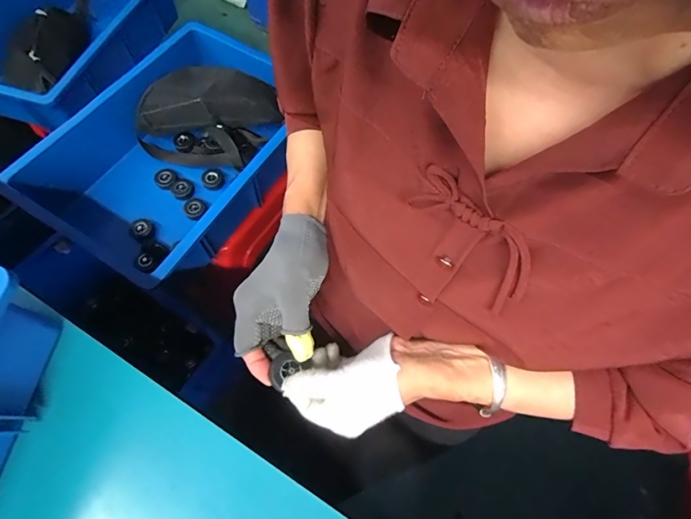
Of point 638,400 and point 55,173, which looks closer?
point 638,400

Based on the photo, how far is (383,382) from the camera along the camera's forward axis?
0.32m

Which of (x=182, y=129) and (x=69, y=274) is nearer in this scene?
(x=182, y=129)

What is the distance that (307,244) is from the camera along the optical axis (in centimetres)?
36.4

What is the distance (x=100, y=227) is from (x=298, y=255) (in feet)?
1.69

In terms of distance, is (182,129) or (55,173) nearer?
(55,173)

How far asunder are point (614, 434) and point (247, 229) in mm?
565

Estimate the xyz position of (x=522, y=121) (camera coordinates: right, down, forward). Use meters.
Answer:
(0.092, -0.072, 0.191)

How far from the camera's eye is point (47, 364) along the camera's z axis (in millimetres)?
304

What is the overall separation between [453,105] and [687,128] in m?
0.09

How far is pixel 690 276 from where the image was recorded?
0.19 metres

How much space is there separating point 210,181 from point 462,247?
544mm

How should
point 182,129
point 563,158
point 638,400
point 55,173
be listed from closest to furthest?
point 563,158 → point 638,400 → point 55,173 → point 182,129

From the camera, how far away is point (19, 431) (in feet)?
0.91

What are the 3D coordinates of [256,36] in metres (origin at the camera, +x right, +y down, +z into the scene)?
(-0.361, -0.906, 1.497)

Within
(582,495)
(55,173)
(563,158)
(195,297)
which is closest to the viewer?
(563,158)

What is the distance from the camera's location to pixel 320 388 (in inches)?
13.35

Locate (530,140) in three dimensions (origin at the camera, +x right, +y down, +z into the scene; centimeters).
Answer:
(9.7, -6.2, 19.3)

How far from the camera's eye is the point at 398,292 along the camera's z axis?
13.19 inches

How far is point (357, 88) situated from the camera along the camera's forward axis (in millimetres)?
246

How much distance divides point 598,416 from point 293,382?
0.26 metres

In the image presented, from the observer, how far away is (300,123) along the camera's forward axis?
0.41 meters

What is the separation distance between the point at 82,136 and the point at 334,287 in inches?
20.43
